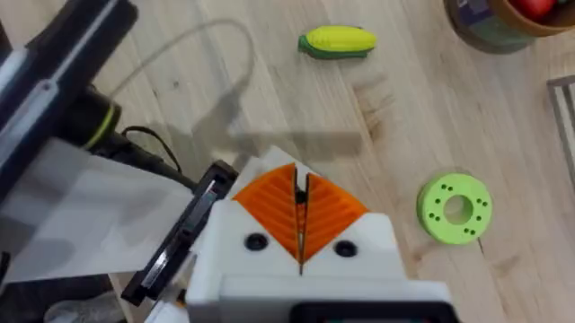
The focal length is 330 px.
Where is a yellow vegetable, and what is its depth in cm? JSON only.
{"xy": [337, 40], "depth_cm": 37.0}
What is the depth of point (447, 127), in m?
0.418
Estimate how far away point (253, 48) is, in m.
0.395
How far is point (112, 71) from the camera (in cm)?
38.5
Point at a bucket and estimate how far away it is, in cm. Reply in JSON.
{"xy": [482, 32], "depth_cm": 37.6}
